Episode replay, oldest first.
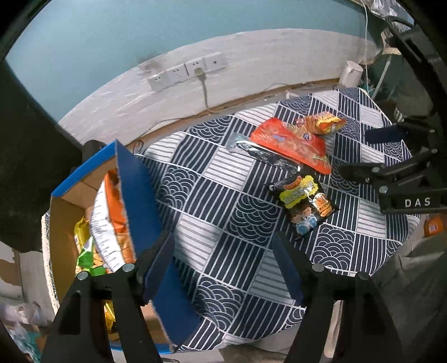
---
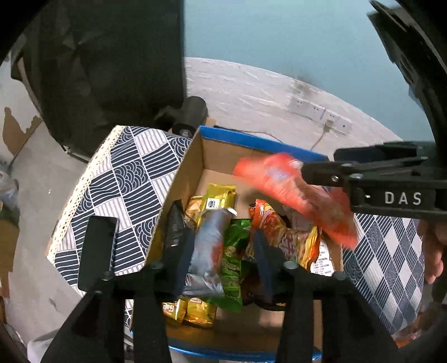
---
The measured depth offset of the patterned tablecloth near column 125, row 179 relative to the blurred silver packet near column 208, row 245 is 171 millimeters.
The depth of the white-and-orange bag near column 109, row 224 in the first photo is 176 millimeters.
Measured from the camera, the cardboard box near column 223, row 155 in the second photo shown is 310 millimeters away.
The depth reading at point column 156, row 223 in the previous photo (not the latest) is 255 millimeters.
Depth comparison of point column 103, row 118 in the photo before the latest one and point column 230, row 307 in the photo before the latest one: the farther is point column 103, row 118 in the photo before the latest one.
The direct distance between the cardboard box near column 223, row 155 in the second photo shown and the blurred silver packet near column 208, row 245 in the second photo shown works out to 190 millimeters.
